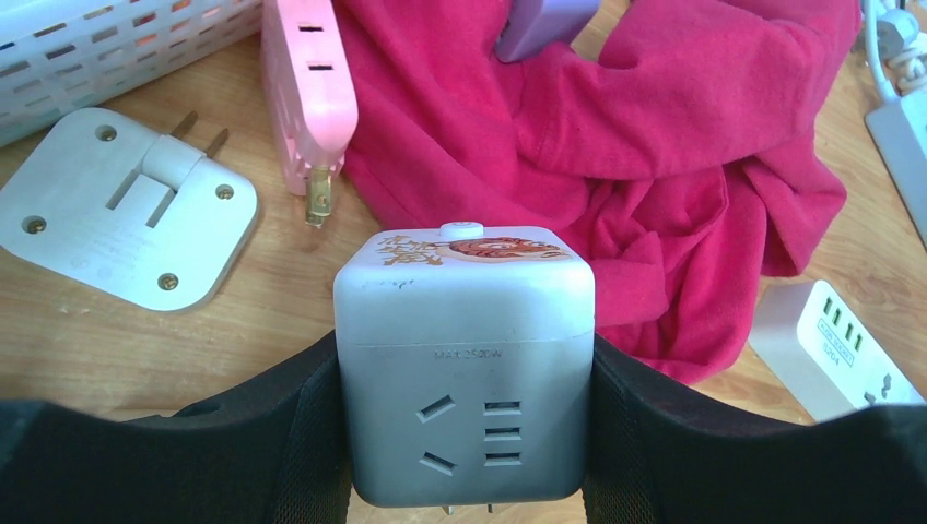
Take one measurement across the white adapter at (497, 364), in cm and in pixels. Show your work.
Actual size ≈ 5.3 cm
Edge pixels: (340, 364), (590, 364)
Apparent size = 590 - 340 = 250 px
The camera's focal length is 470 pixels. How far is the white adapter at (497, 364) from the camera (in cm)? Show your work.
Distance = focal length × actual size / apparent size = 470 × 5.3 / 250 = 10.0 cm
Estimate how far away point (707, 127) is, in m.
0.195
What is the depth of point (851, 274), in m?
0.338
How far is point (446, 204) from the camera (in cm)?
17.4
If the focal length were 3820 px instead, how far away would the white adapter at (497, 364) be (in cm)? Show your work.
Distance = focal length × actual size / apparent size = 3820 × 5.3 / 250 = 81.0 cm
